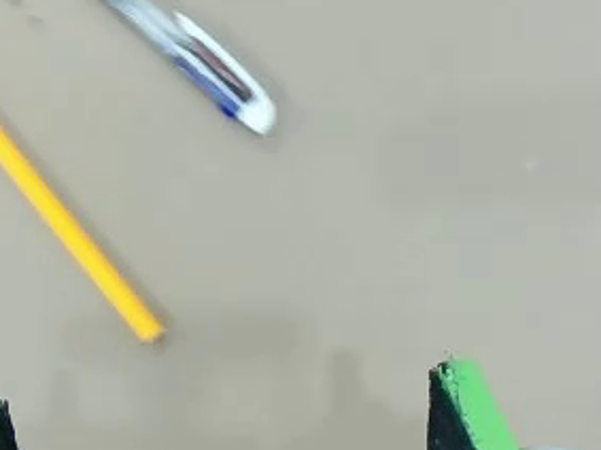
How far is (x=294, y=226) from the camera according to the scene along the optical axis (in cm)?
25.7

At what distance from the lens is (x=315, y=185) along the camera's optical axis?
25.8cm

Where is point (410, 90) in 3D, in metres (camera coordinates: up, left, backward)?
(0.045, -0.038, -0.259)

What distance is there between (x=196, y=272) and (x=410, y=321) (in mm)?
74

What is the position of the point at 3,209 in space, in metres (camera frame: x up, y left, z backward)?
(0.005, 0.106, -0.260)

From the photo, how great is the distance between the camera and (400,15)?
26.0 cm

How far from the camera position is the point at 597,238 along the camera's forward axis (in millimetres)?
254

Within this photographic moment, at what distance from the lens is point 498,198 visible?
0.256 meters

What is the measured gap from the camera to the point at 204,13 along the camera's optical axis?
263mm

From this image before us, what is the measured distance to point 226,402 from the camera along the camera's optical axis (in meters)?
0.254

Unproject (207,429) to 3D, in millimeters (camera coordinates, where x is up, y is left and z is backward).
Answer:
(-70, 30, -253)

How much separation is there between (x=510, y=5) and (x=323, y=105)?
0.077 metres

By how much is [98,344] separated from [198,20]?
0.390 feet

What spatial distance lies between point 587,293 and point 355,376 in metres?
0.084

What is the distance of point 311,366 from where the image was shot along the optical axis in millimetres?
254

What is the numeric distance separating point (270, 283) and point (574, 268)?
10.4 cm

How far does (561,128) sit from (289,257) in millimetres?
104

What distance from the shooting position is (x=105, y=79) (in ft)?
0.859
